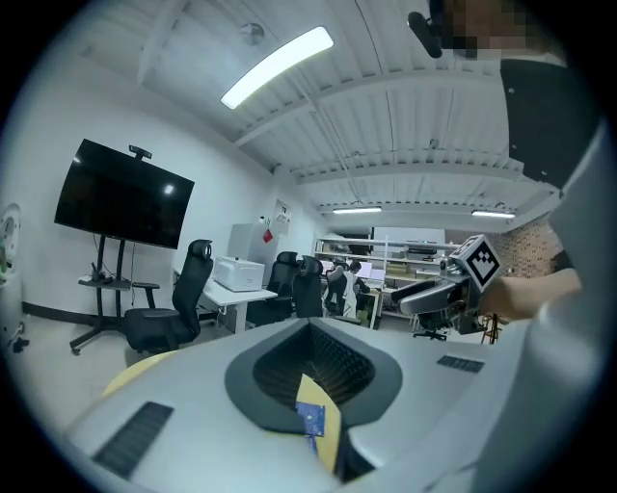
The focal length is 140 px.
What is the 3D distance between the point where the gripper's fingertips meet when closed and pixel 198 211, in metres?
2.83

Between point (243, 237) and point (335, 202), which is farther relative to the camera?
point (335, 202)

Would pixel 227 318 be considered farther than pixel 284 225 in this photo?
No

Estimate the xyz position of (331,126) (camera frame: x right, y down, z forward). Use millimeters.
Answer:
(338, -2157, 2203)

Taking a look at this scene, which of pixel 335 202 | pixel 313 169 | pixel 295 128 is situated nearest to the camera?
pixel 295 128

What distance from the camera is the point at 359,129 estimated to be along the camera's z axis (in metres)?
2.16

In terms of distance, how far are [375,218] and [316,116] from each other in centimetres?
424.3

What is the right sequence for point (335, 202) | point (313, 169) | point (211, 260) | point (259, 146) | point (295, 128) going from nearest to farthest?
point (211, 260), point (295, 128), point (259, 146), point (313, 169), point (335, 202)

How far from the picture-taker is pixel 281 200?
12.114 feet

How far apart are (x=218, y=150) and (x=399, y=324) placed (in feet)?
20.28

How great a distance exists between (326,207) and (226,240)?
13.593 ft

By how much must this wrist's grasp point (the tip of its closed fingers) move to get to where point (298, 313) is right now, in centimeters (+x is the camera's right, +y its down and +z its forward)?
(-12.5, 51.6, 101.4)

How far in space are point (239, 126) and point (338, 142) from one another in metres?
2.09

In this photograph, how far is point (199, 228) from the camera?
82.13 inches

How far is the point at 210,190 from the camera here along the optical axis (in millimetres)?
2226

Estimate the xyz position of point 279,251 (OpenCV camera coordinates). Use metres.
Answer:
(-0.862, 0.186, 3.673)

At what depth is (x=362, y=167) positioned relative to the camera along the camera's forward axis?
10.594ft

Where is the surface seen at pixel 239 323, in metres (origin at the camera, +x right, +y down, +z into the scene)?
(-0.748, 0.808, 1.289)

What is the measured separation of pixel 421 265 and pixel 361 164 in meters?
3.69

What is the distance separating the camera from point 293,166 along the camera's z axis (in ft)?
11.99

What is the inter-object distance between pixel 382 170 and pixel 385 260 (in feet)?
8.98

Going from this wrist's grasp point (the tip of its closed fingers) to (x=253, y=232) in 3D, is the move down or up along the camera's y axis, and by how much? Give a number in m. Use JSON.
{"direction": "up", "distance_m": 0.252}

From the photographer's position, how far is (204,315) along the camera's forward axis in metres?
2.07

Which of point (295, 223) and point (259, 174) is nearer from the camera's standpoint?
point (259, 174)

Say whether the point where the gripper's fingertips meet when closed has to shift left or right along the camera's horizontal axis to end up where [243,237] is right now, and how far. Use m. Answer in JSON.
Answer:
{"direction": "left", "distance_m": 1.191}

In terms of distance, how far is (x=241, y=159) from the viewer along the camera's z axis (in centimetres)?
275.3

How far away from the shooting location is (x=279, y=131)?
2468 mm
